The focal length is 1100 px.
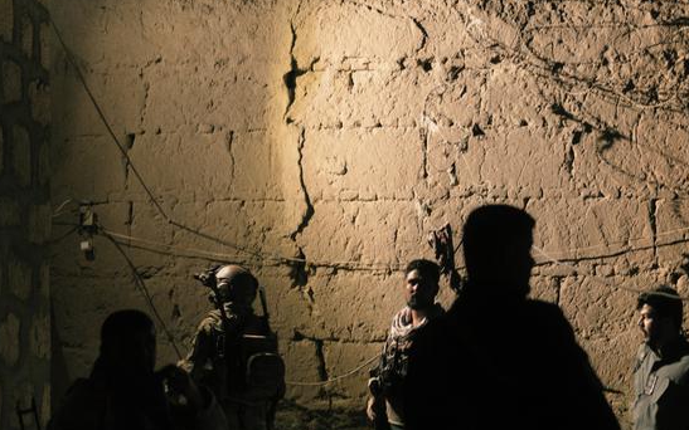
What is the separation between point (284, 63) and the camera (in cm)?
779

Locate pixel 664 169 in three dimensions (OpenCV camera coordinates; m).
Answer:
(2.09, -0.30, 7.09)

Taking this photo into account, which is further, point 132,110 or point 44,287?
point 132,110

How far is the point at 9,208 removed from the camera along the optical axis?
4.76 metres

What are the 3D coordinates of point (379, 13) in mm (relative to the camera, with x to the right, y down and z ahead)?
(246, -1392, 7613)

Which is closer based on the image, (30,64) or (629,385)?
(30,64)

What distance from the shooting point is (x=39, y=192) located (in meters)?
5.10

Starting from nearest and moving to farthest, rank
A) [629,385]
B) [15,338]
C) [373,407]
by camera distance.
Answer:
[15,338]
[373,407]
[629,385]

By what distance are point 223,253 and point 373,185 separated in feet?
3.91

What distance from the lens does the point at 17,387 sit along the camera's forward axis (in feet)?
15.7

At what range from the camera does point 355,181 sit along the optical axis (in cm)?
761

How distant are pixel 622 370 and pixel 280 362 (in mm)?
2621

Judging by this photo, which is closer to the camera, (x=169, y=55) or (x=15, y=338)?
(x=15, y=338)

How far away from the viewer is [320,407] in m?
7.72

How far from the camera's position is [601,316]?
716 cm

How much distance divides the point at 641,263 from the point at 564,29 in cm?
164

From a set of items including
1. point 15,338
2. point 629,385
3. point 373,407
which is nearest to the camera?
point 15,338

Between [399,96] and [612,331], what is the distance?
215 centimetres

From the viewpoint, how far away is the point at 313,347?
25.4 feet

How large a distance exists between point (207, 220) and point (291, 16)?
1559mm

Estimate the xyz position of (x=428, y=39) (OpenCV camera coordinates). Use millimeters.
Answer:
(578, -1198, 7512)

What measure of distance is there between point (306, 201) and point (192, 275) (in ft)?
3.20

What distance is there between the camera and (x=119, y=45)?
808cm
